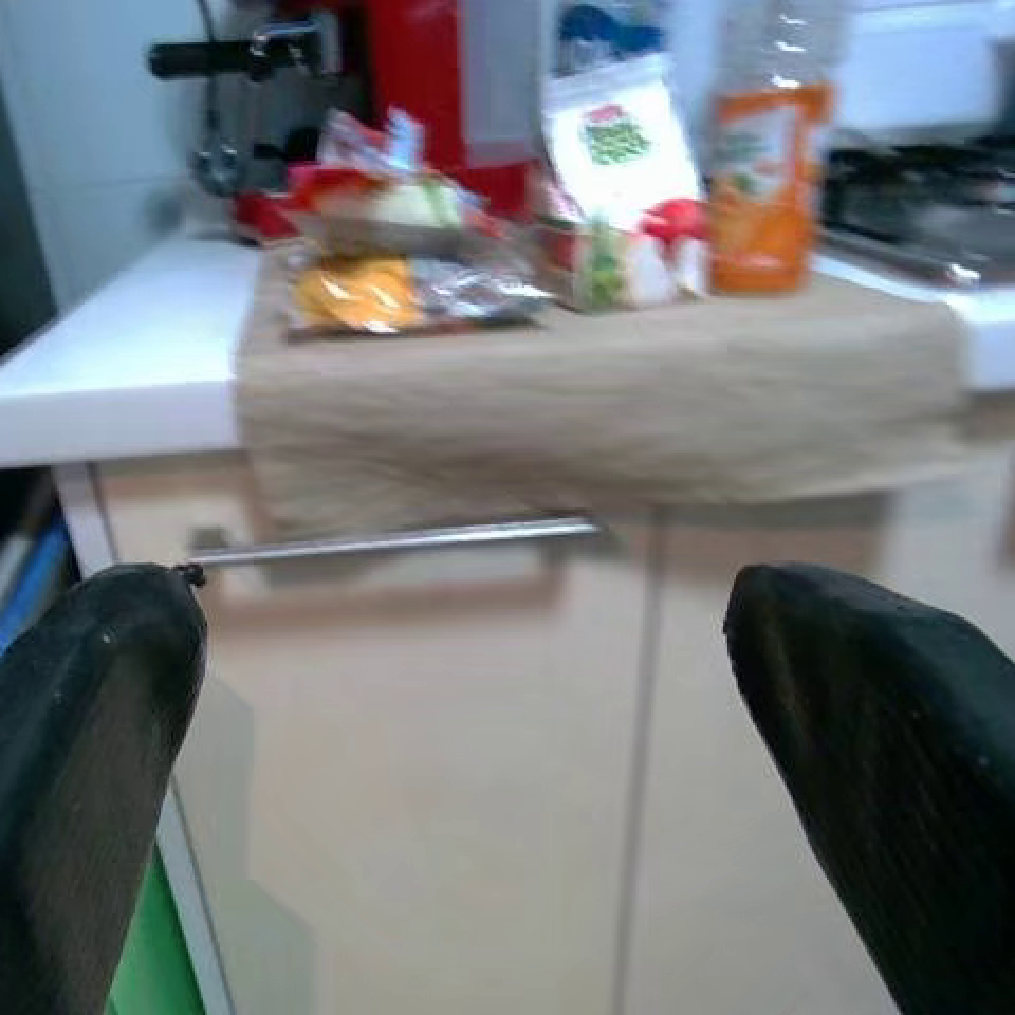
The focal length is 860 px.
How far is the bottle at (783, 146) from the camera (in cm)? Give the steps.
Actual span ≈ 5.0 cm
Endpoints: (715, 138), (822, 152)
Span in pixels = √((822 - 715)² + (152 - 138)²) = 108 px
Depth = focal length × actual span / span in pixels = 860 × 5.0 / 108 = 39.8 cm
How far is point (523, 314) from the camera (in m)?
0.41
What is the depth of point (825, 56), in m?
0.40
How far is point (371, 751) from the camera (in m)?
0.50
